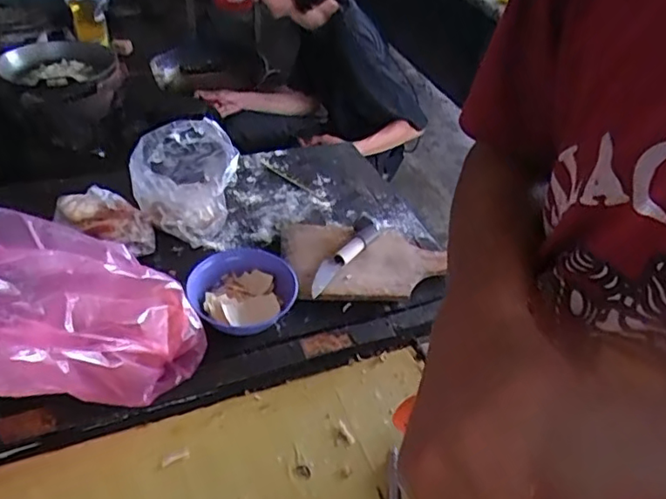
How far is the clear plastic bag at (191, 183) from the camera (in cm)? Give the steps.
Opposite edges: (193, 119), (193, 247)
Physical span parallel to the image plane ≈ 20.4 cm
Span in the image = 247 − 119 = 128 px
Focal length ≈ 590 px
Distance = focal length × physical span / span in the image = 590 × 20.4 / 128 = 94.0 cm
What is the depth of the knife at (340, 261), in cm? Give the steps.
Opposite edges: (376, 225), (311, 291)
Physical span parallel to the image plane ≈ 14.3 cm
Span in the image = √((376 − 311)² + (291 − 225)²) = 93 px
Distance = focal length × physical span / span in the image = 590 × 14.3 / 93 = 90.7 cm
